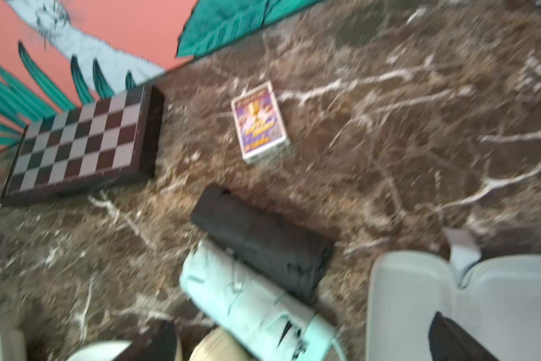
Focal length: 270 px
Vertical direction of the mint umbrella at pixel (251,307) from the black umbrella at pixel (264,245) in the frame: down
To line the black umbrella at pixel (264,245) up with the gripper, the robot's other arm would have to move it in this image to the right.
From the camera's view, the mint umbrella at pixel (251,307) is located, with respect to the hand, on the left.
